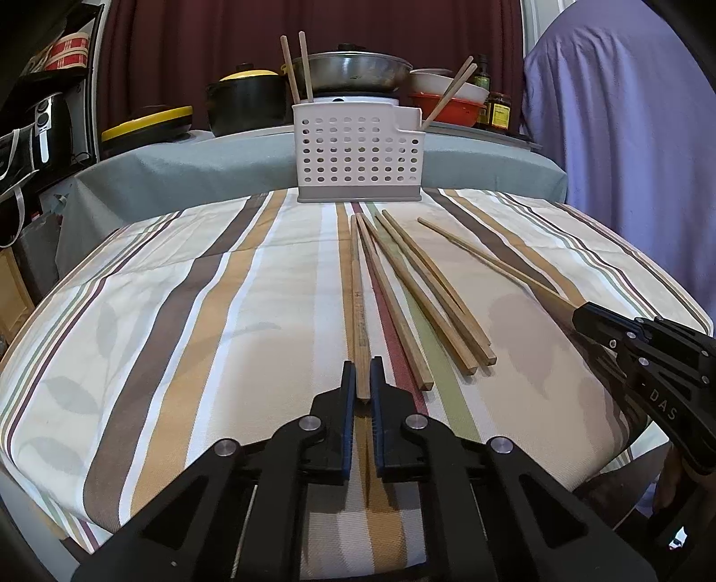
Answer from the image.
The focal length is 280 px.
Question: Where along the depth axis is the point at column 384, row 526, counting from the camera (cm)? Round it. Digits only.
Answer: 7

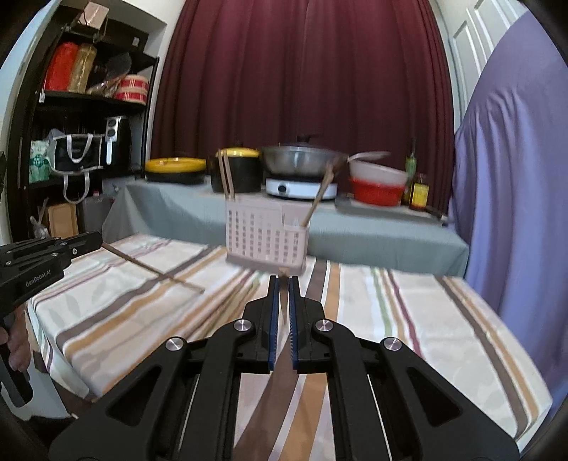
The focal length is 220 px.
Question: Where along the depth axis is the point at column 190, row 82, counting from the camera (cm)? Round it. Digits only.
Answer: 106

